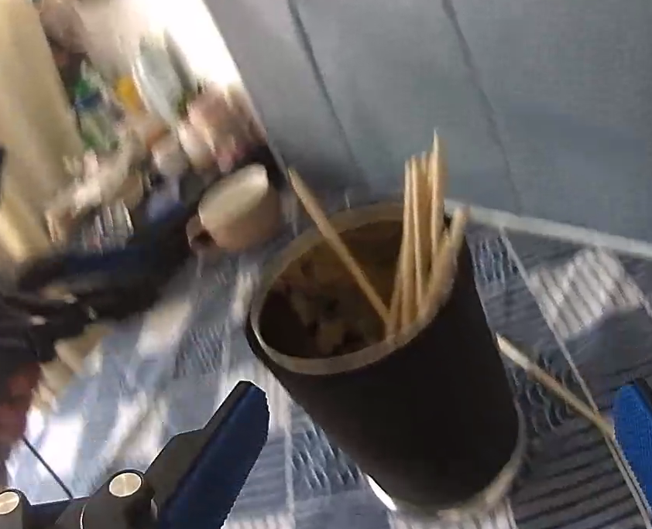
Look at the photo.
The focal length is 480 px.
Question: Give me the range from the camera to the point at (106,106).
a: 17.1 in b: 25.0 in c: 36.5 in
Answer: c

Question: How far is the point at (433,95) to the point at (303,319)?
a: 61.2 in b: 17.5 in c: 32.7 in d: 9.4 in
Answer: d

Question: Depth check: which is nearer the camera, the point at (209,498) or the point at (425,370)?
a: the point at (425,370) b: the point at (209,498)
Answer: b

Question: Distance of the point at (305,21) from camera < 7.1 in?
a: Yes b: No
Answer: b

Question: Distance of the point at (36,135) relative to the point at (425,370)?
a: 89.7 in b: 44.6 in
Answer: b

